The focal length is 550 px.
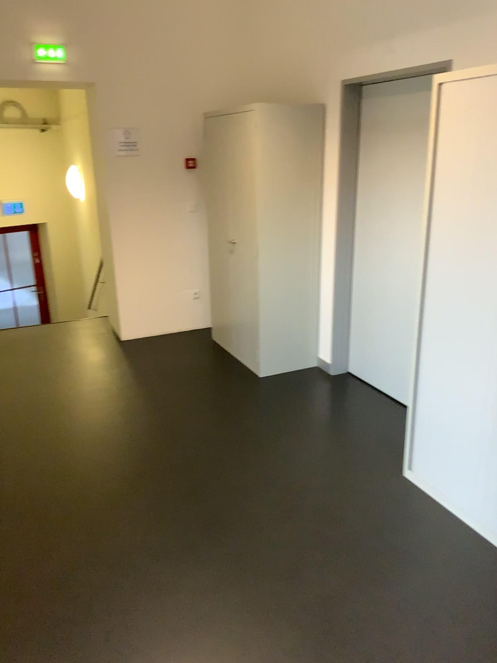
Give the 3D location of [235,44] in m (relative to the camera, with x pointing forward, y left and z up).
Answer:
(4.67, 0.10, 2.38)

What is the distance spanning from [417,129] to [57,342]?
345 cm

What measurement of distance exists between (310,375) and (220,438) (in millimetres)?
1106

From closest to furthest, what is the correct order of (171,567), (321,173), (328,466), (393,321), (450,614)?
(450,614) → (171,567) → (328,466) → (393,321) → (321,173)

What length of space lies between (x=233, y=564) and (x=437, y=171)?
72.2 inches

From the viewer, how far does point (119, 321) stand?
487cm

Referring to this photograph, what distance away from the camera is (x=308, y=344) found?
13.9 feet

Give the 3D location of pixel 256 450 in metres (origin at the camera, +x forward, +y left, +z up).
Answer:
(3.09, -0.05, -0.71)

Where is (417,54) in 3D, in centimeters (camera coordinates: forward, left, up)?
(291, -89, 142)

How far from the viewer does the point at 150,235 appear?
483 centimetres

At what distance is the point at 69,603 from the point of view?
2.04m

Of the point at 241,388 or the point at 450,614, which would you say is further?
the point at 241,388

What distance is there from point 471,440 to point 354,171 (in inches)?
81.9

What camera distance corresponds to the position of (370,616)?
1977 millimetres

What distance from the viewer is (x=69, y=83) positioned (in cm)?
418

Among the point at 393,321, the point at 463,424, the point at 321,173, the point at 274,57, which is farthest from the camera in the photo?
the point at 274,57

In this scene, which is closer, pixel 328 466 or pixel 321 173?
pixel 328 466

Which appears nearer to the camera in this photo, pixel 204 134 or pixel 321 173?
pixel 321 173

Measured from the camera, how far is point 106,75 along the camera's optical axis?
4320 millimetres

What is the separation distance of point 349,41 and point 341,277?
151 cm

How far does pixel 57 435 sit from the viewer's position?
3.27m

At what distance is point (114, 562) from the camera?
2244 millimetres

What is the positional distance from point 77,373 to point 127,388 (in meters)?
0.52
